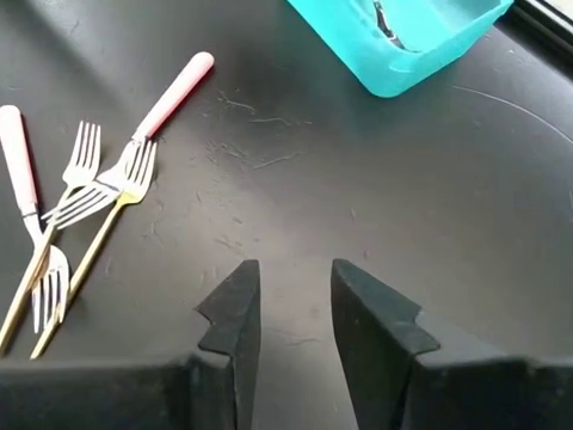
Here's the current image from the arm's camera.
### If you stretched a string from point (14, 121) straight to point (86, 69), how long would it be in metres? Round it. Reply in plain English.
The distance is about 0.07 m.

### what is distance of point (247, 96) to the camera
Use metres. Round it. Reply in plain English.
I'd estimate 0.33 m.

### Please give distance of point (207, 331) from point (247, 96). Use metres. Round it. Reply in plain English.
That's roughly 0.29 m.

### Say the depth of point (14, 121). Use metres. Round it. Reply in plain English.
0.30 m from the camera.

